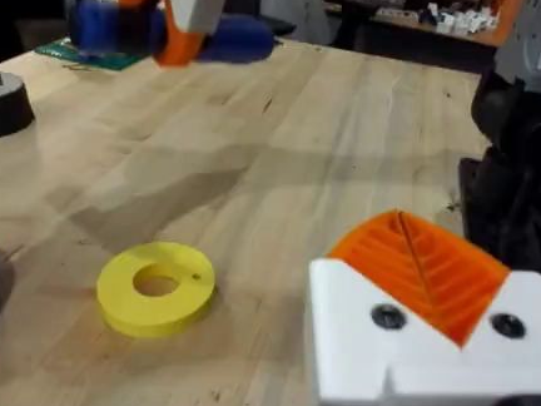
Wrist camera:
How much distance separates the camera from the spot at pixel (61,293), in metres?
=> 0.361 m.
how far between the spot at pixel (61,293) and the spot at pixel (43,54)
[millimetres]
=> 568 mm.
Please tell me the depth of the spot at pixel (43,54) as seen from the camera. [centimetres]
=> 77.8 cm.
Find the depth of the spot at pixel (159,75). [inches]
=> 29.1 in.
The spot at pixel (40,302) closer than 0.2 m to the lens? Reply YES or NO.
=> NO.
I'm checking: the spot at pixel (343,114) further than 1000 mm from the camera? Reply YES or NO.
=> NO.
